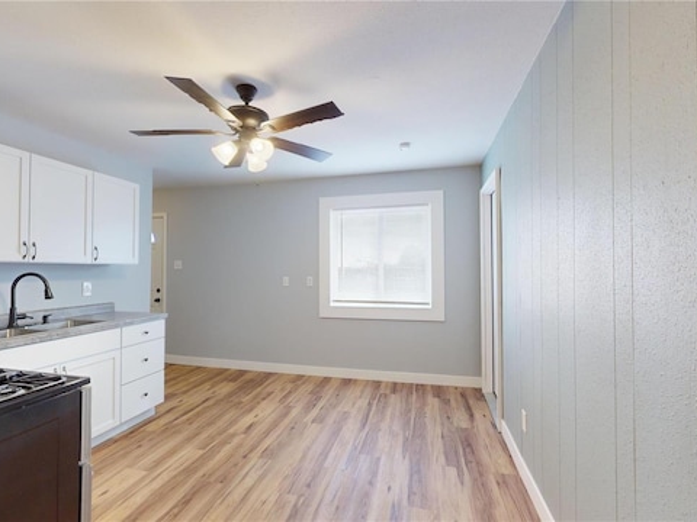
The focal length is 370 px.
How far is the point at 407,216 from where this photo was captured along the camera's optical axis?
4.21 m

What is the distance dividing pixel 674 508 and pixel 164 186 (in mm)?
5138

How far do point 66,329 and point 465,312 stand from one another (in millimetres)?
3477

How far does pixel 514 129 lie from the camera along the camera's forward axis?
235 cm

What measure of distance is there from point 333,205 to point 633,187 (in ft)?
11.3

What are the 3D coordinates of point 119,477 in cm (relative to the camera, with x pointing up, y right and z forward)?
(-130, -137, 214)

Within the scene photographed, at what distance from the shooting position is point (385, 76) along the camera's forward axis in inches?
79.9

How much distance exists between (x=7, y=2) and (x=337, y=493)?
2.76m

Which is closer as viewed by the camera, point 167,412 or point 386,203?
point 167,412

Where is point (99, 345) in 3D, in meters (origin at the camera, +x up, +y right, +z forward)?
(-0.59, -1.73, 2.49)

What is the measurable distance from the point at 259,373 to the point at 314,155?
2.98 meters

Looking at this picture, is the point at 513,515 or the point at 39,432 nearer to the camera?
the point at 39,432

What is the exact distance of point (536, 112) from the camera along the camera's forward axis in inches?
74.8

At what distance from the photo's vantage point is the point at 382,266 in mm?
4287

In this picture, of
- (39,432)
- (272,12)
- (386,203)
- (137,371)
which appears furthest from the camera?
(386,203)

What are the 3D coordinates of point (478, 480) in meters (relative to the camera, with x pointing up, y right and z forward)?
(-1.30, 0.77, 2.20)

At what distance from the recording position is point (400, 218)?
423 cm

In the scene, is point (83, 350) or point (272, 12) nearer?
point (272, 12)

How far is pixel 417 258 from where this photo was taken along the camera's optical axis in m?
4.19

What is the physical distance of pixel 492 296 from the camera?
3.63m

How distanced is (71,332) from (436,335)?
10.6 feet

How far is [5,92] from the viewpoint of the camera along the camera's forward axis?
2.14 m

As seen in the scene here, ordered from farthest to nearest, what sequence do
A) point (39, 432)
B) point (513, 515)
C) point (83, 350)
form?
point (83, 350) > point (513, 515) > point (39, 432)
